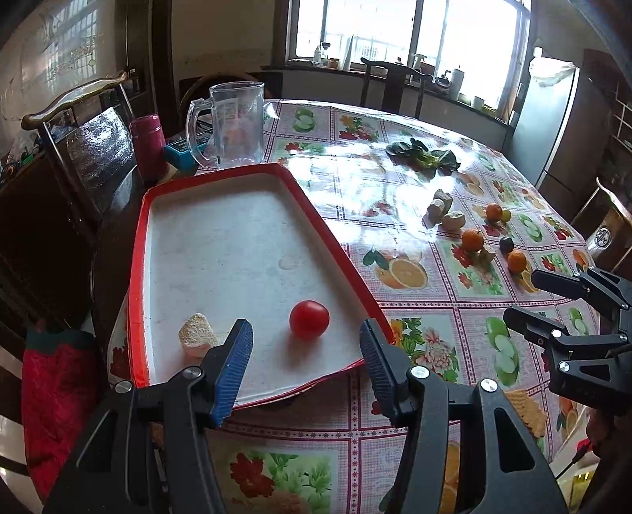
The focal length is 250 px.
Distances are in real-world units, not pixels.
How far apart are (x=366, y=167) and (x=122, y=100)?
31.86 inches

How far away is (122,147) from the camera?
0.509 m

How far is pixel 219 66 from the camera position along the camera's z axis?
4.125 feet

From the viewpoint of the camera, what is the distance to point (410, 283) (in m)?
0.258

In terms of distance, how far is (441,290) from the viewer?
10.02 inches

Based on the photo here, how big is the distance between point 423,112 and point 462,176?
4.178 ft

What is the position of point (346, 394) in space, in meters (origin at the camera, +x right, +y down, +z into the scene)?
(0.025, 0.109, 0.174)

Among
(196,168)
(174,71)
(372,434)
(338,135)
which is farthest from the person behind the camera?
(174,71)

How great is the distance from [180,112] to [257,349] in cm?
196.1

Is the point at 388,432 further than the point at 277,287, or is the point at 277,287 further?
the point at 277,287

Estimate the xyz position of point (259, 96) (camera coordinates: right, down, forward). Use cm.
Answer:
(-7.7, -22.6, 28.8)

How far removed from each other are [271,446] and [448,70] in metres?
2.062

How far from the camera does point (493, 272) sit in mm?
287

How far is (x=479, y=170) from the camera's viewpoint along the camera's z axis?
0.495 metres

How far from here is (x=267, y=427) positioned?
14.9cm

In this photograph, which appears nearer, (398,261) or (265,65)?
(398,261)

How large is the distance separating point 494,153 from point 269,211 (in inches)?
29.22

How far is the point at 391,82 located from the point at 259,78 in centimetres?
87.7

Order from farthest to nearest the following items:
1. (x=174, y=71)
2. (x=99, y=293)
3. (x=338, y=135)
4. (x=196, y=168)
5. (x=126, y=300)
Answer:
(x=174, y=71), (x=338, y=135), (x=196, y=168), (x=99, y=293), (x=126, y=300)

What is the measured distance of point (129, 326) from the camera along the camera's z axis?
0.153m

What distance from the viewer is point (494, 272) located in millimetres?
287

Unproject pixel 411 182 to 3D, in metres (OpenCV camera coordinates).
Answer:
(0.175, -0.136, 0.415)

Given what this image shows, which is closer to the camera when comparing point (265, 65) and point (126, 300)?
point (126, 300)
